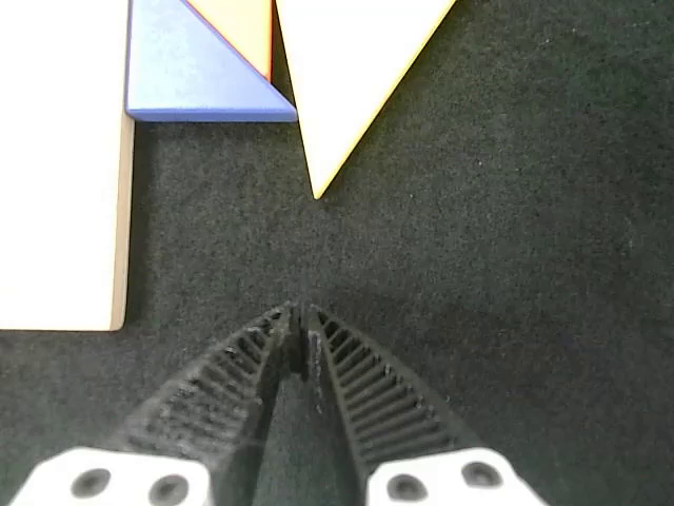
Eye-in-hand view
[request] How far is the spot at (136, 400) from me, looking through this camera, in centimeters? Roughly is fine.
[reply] 14 centimetres
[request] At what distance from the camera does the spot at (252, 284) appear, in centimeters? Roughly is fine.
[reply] 14 centimetres
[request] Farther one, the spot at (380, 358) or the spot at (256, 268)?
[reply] The spot at (256, 268)
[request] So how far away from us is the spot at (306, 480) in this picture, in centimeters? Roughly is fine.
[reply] 14 centimetres
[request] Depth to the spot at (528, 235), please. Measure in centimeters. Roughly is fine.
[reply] 14 centimetres
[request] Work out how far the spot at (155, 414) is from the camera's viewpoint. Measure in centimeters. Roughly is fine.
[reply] 9 centimetres
